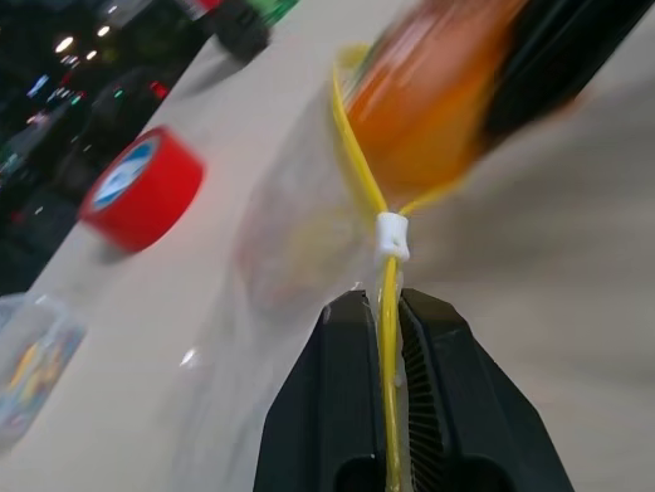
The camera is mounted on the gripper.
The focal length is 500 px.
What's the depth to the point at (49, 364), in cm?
Maybe 37 cm.
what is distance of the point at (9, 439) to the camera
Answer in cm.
I'd say 36 cm.
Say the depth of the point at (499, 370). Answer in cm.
It's roughly 7 cm from the lens.
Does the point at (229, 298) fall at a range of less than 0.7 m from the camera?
yes
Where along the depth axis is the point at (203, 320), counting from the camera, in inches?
The point at (203, 320) sits about 11 in away.
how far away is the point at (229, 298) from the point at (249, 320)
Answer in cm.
I get 3 cm.
